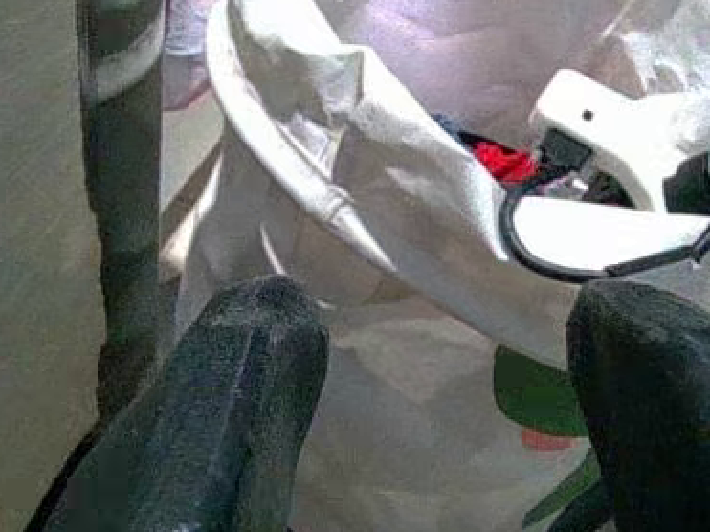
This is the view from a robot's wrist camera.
Question: How do pixel (108,464) and pixel (492,242) compare, which is closer to the camera?
Answer: pixel (108,464)

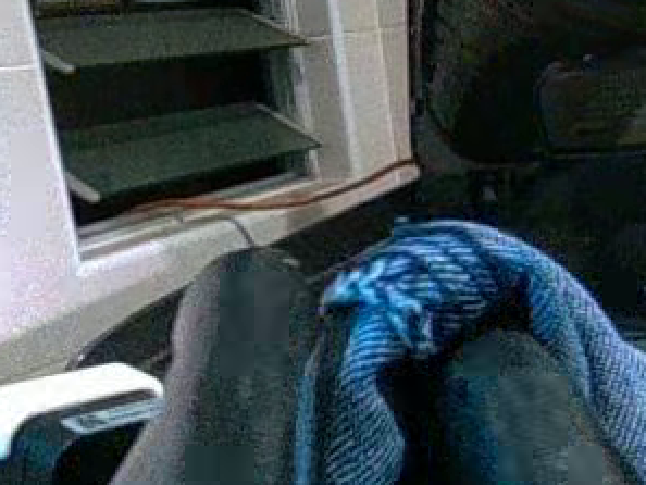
Question: How do pixel (634,481) and pixel (549,172) compare, which is closer to the camera?
Answer: pixel (634,481)

